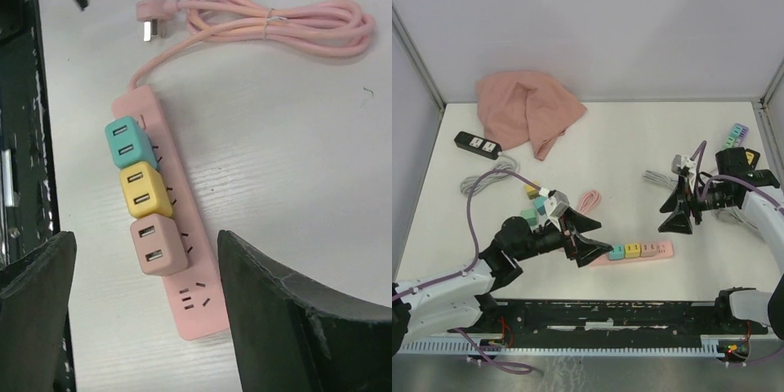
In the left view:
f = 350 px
The remaining forward travel before the fingers are even with the strip at 196,307 is 2.4 cm.
To center on the strip at 196,307, the arm must translate right.
